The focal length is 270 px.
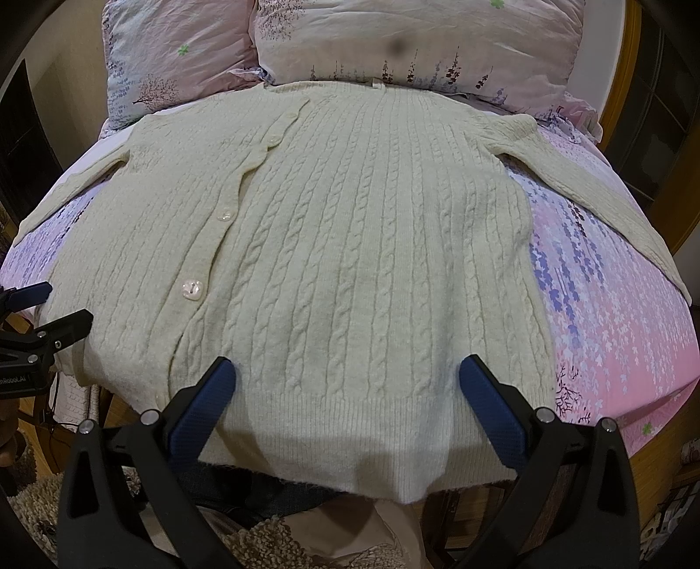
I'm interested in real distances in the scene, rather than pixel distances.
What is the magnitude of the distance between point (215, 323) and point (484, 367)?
0.119 metres

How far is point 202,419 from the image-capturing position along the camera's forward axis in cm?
7.5

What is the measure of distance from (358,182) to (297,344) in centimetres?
11.6

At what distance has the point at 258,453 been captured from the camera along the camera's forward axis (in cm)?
9.6

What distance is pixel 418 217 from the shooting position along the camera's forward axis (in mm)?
152

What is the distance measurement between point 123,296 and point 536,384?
0.232 m

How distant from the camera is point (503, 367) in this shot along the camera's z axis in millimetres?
107

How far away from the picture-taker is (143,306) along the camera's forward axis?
0.119 metres

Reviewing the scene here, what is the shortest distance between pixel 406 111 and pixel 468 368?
0.294 m

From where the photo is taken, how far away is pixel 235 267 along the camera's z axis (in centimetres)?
13.2

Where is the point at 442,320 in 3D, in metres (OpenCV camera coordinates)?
(0.044, 0.015, 0.117)

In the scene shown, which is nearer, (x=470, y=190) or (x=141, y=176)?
(x=470, y=190)

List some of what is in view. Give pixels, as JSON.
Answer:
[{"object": "shaggy rug", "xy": [262, 543]}]

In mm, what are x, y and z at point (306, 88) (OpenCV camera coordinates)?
(-61, -305, 330)

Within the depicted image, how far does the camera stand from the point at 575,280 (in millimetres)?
157

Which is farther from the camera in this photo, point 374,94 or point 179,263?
point 374,94

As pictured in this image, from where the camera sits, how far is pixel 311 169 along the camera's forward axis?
0.183 m

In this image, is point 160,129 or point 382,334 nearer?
point 382,334
